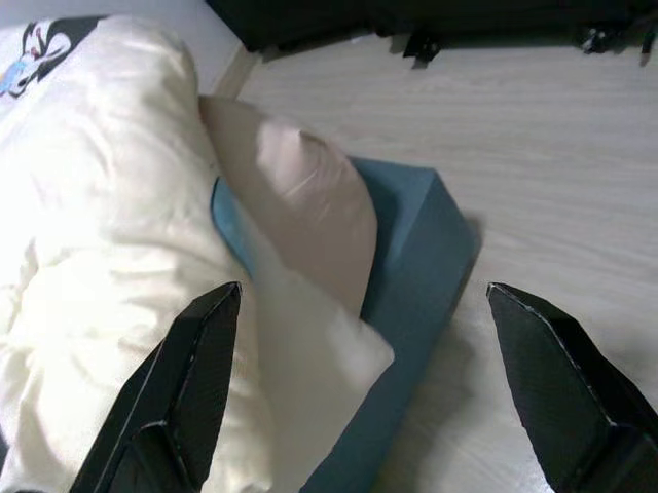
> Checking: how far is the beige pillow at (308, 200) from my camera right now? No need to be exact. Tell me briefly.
The beige pillow at (308, 200) has a depth from the camera of 34 centimeters.
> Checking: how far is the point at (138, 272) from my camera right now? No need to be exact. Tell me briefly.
The point at (138, 272) has a depth from the camera of 21 centimeters.
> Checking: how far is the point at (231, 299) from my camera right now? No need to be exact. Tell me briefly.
The point at (231, 299) has a depth from the camera of 11 centimeters.
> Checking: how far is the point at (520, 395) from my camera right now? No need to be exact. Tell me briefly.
The point at (520, 395) has a depth from the camera of 10 centimeters.
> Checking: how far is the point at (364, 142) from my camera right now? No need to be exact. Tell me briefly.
The point at (364, 142) has a depth from the camera of 88 centimeters.
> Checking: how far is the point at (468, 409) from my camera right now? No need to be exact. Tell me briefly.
The point at (468, 409) has a depth from the camera of 53 centimeters.
